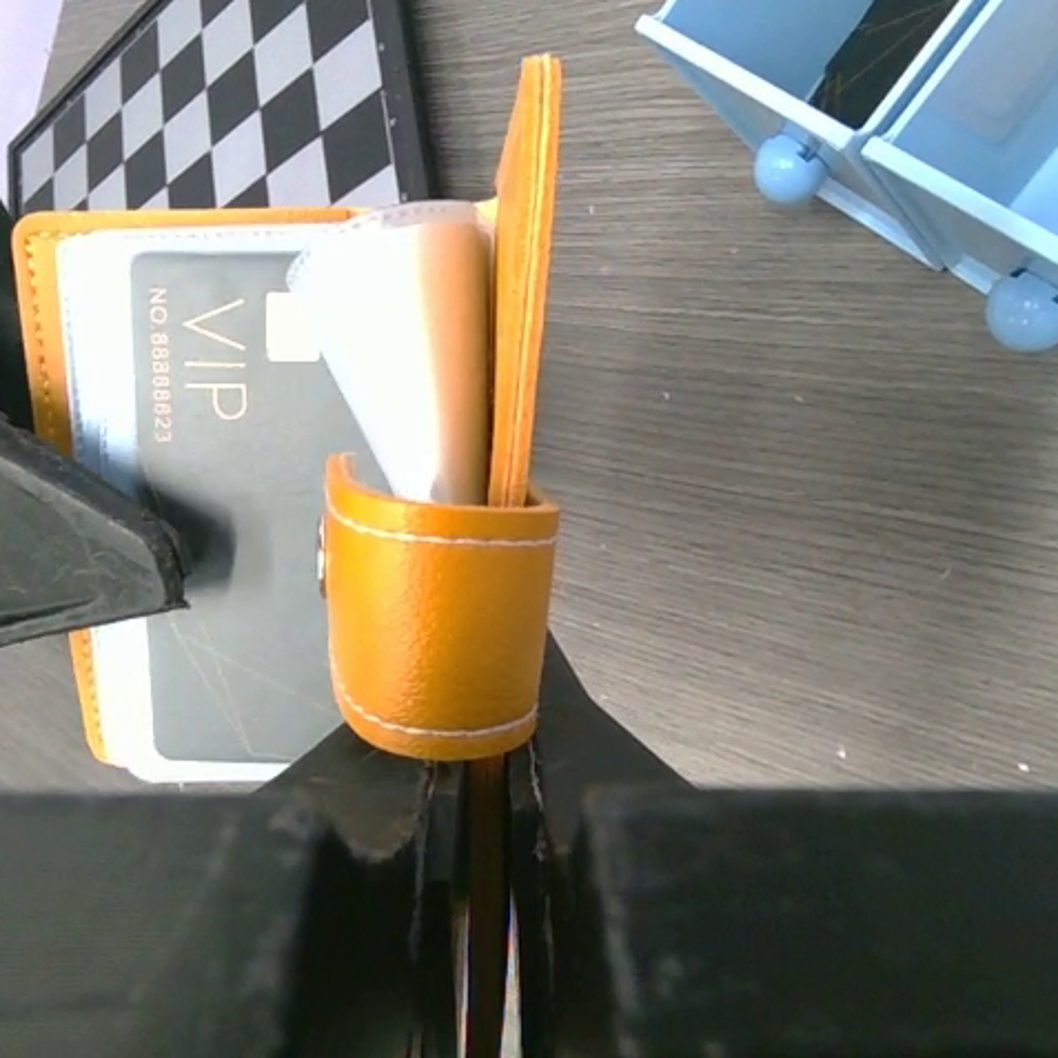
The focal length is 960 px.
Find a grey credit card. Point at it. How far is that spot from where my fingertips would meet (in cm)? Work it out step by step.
Where the fingertips would meet: at (490, 637), depth ≈ 14.9 cm
Grey credit card: at (247, 420), depth ≈ 15.3 cm
Forward = object depth - fingertip depth = 15.3 - 14.9 = 0.4 cm
Right of the fingertips ≈ -3.9 cm
Down from the fingertips ≈ -3.4 cm
Total distance = sqrt(forward^2 + right^2 + down^2) = sqrt(0.4^2 + (-3.9)^2 + (-3.4)^2) = 5.2 cm
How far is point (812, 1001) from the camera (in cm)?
3.0
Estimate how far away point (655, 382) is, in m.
0.31
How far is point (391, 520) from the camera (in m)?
0.08
